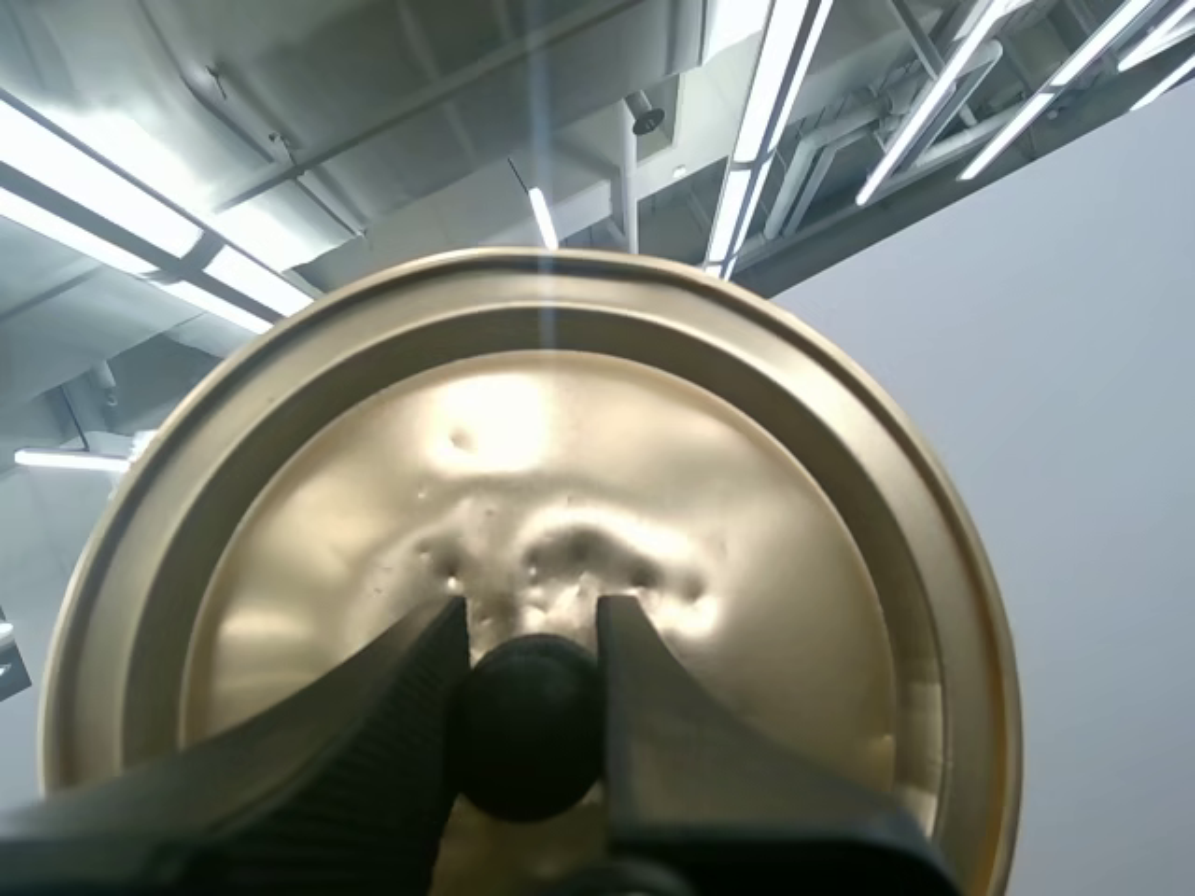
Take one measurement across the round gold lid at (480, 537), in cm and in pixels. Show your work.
Physical size ~ 16.5 cm
Opposite edges: (119, 496), (996, 596)
Size in pixels = sqrt((996 - 119)**2 + (596 - 496)**2) = 883 px
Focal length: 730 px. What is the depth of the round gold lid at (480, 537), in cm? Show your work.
Depth = focal length * physical size / size in pixels = 730 * 16.5 / 883 = 13.6 cm
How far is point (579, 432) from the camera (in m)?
0.148
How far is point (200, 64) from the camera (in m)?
1.873
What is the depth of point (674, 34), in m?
2.343
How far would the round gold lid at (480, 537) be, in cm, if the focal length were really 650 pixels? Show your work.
Depth = focal length * physical size / size in pixels = 650 * 16.5 / 883 = 12.1 cm
